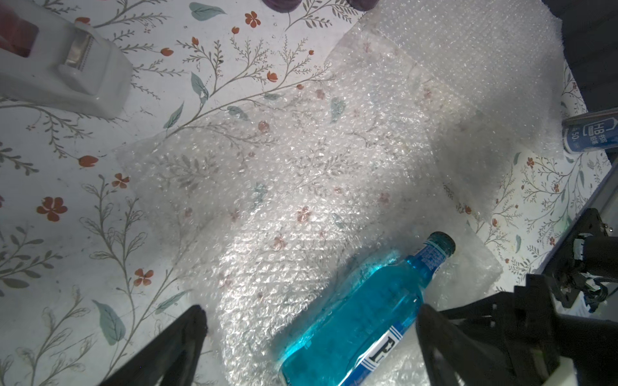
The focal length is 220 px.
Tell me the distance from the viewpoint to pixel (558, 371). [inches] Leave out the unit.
6.1

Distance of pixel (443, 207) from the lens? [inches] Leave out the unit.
11.5

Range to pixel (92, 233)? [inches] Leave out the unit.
6.6

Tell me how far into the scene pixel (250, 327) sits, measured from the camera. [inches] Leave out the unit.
7.8

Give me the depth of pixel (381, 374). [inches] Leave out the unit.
9.3

